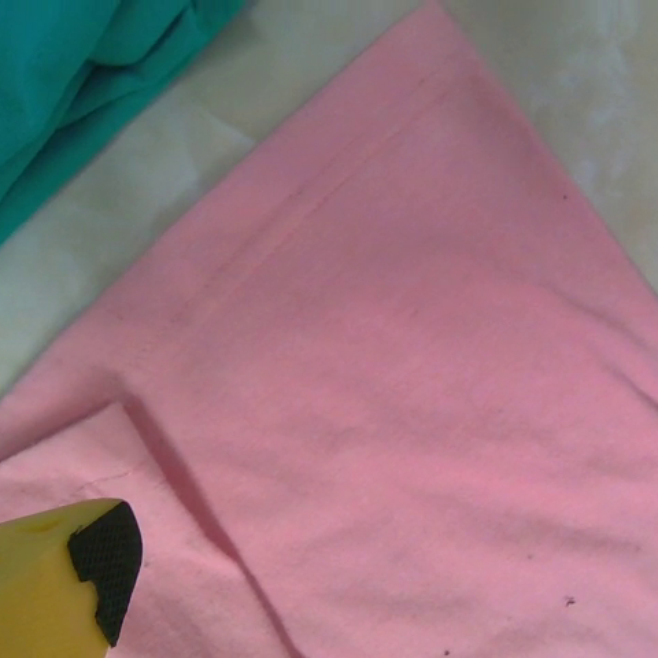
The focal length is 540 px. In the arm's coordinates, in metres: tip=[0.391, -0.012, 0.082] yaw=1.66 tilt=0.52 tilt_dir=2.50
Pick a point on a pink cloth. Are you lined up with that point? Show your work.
Pink cloth: at (399, 417)
Where the gripper would land: (321, 434)
Gap right in the image ~ 0.023 m
Gap up in the image ~ 0.004 m
Image right, in the arm's axes = (cos(yaw), sin(yaw)) = (cos(1.66), sin(1.66)) = (-0.089, 0.996)
Image up, in the arm's axes = (-sin(yaw), cos(yaw)) = (-0.996, -0.089)
Move = gap right * image right + gap up * image up = 0.023 * (-0.089, 0.996) + 0.004 * (-0.996, -0.089) = (-0.006, 0.023) m
Goal = tip + move = (0.391, -0.012) + (-0.006, 0.023) = (0.385, 0.011) m
Distance to move = sqrt((-0.006)**2 + 0.023**2) = 0.024 m
Lined up (within 0.02 m)? 0.024 >= 0.02, so no
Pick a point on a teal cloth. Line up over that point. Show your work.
Teal cloth: at (63, 69)
Where the gripper would land: (321, 434)
Gap right in the image ~ -0.057 m
Gap up in the image ~ 0.084 m
Image right, in the arm's axes = (cos(yaw), sin(yaw)) = (cos(1.66), sin(1.66)) = (-0.089, 0.996)
Image up, in the arm's axes = (-sin(yaw), cos(yaw)) = (-0.996, -0.089)
Move = gap right * image right + gap up * image up = -0.057 * (-0.089, 0.996) + 0.084 * (-0.996, -0.089) = (-0.079, -0.064) m
Goal = tip + move = (0.391, -0.012) + (-0.079, -0.064) = (0.312, -0.076) m
Distance to move = sqrt((-0.079)**2 + (-0.064)**2) = 0.102 m
Lined up already (within 0.02 m)? 0.102 >= 0.02, so no
